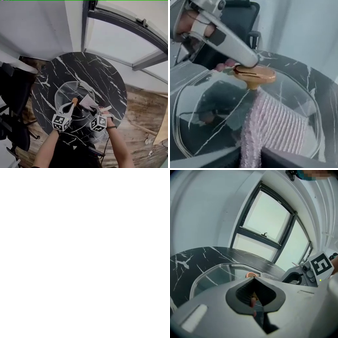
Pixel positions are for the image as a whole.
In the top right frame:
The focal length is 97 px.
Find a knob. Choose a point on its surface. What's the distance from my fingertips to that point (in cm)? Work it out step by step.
Where the fingertips would meet: at (247, 143), depth ≈ 10.7 cm
Knob: at (258, 76), depth ≈ 15.5 cm
Forward = object depth - fingertip depth = 15.5 - 10.7 = 4.8 cm
Right of the fingertips ≈ 1.5 cm
Down from the fingertips ≈ -8.8 cm
Distance = √(forward² + right² + down²) = √(4.8² + 1.5² + (-8.8)²) = 10.1 cm
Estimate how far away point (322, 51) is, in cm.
41.0
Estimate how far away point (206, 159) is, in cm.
6.7
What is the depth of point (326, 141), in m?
0.155
